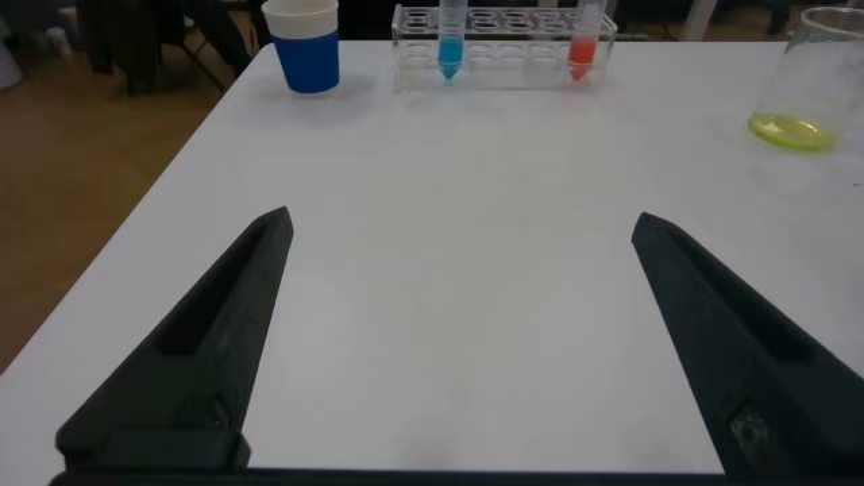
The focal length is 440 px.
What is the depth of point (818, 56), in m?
0.36
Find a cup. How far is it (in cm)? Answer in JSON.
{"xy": [301, 19], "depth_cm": 42.2}
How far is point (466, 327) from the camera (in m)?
0.27
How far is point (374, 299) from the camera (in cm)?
28.2
